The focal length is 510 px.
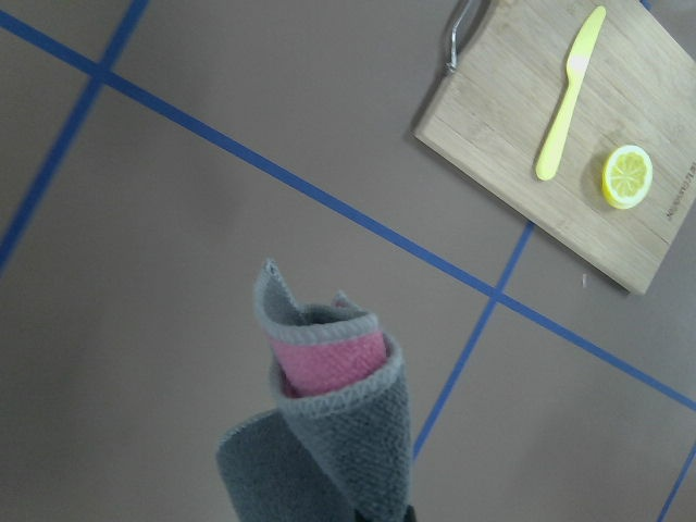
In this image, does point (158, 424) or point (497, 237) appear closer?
point (158, 424)

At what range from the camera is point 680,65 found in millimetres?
528

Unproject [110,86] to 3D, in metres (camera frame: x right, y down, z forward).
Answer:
(-0.173, -0.129, 0.367)

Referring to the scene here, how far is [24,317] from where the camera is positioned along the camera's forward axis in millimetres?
370

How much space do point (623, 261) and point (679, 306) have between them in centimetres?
12.5

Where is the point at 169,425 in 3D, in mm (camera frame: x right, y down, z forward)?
(-148, 133, 417)

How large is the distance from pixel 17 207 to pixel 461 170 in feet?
1.179

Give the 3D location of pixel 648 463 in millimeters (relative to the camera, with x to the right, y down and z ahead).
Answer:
(371, 247, 622)

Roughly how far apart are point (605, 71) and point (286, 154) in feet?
1.075

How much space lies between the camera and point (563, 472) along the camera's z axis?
1.885ft

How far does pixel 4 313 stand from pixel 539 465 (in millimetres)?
535

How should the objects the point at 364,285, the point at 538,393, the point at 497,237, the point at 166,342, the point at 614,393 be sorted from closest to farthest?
the point at 166,342 < the point at 364,285 < the point at 497,237 < the point at 538,393 < the point at 614,393

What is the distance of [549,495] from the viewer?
0.572 m

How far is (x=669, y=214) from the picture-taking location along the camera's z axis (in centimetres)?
55.3

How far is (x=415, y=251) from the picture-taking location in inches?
18.48

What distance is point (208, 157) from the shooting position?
0.397 metres

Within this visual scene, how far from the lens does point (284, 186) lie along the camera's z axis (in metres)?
0.420

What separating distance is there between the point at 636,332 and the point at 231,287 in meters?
0.462

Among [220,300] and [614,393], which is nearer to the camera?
[220,300]

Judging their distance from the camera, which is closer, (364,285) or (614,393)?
(364,285)

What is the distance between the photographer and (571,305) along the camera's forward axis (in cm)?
54.2

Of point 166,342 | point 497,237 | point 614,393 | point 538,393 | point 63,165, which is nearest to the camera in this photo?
point 63,165

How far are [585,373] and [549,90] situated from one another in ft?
1.010
